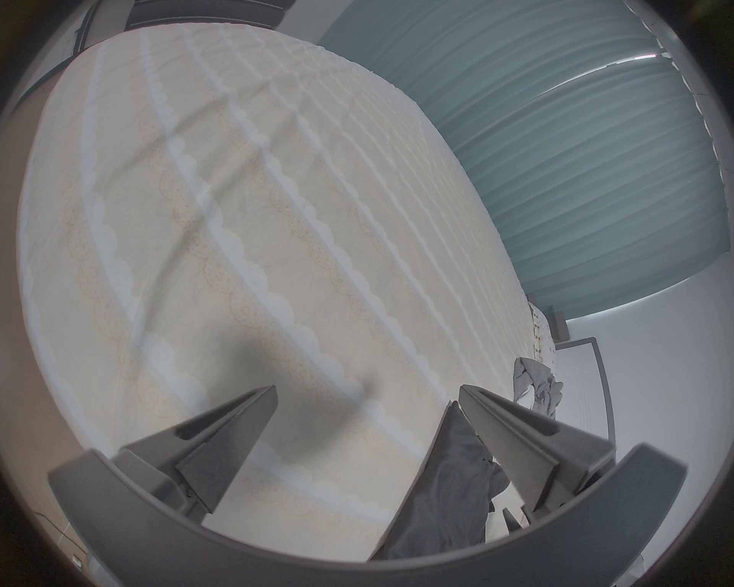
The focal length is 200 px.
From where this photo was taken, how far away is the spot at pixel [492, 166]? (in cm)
106.3 cm

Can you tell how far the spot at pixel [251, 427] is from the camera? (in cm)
6.7 cm

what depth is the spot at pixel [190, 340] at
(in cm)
8.9 cm

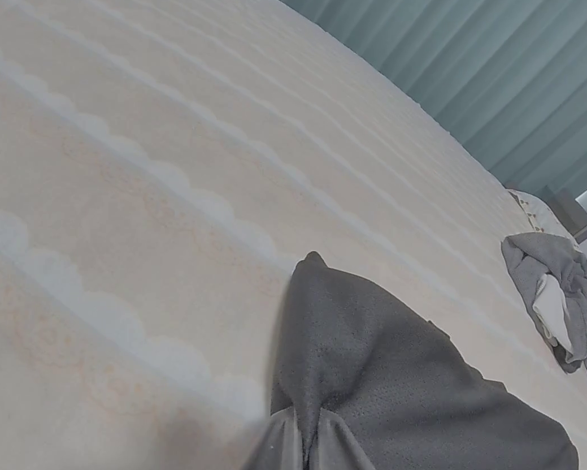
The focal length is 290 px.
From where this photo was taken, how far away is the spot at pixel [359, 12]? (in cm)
119.3 cm

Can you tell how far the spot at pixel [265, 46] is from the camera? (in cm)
40.8 cm

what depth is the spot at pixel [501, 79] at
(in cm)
112.1 cm

